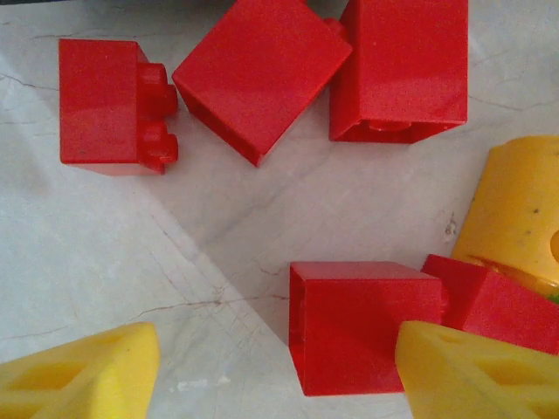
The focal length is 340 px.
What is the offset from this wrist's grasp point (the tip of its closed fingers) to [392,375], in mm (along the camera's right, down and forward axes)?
(32, 10, 1)

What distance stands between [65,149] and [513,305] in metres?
0.127

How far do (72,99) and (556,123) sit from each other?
0.545 feet

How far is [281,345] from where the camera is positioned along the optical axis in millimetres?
121

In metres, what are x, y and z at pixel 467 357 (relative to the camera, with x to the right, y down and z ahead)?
(0.039, 0.030, 0.069)

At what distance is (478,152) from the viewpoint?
0.128m

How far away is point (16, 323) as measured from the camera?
0.113 metres

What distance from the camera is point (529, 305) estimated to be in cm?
9.6

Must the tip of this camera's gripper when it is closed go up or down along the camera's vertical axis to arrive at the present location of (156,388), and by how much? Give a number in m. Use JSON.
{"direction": "down", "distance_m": 0.026}

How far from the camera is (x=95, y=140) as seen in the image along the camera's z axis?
8.5 cm

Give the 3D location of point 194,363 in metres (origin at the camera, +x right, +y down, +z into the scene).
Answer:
(-0.028, 0.053, 0.119)

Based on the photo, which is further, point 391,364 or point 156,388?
point 156,388

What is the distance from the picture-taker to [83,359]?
0.070 m

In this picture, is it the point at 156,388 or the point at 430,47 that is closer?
the point at 430,47

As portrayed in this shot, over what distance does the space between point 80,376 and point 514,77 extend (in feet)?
0.543

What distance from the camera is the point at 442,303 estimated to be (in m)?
0.102

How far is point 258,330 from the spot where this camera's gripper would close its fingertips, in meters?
0.029

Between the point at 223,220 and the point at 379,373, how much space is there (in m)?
0.067

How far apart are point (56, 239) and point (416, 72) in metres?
0.124

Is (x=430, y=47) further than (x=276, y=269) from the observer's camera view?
No

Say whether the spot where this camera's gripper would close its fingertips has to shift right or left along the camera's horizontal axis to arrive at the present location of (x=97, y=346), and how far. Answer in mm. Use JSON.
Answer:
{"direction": "left", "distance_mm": 40}

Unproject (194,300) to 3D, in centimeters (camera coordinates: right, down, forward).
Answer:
(-2.8, 3.1, 11.9)

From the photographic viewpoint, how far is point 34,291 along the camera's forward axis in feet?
0.373

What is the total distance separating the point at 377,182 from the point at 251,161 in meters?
0.046

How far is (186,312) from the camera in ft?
0.388
